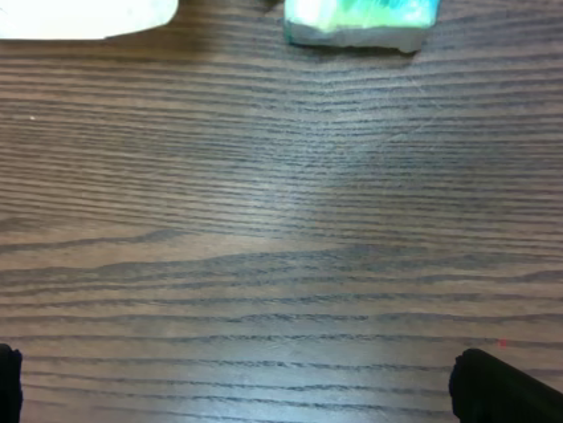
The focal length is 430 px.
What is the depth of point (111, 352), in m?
0.20
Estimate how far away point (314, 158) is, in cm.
17.2
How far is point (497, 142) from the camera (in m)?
0.16
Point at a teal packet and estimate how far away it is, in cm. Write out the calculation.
Location: (364, 1)
Edge pixels: (284, 13), (436, 13)
Size in pixels = 436 − 284 = 152 px
Actual size ≈ 4.9 cm
Distance = focal length × actual size ÷ size in pixels = 430 × 4.9 ÷ 152 = 13.9 cm
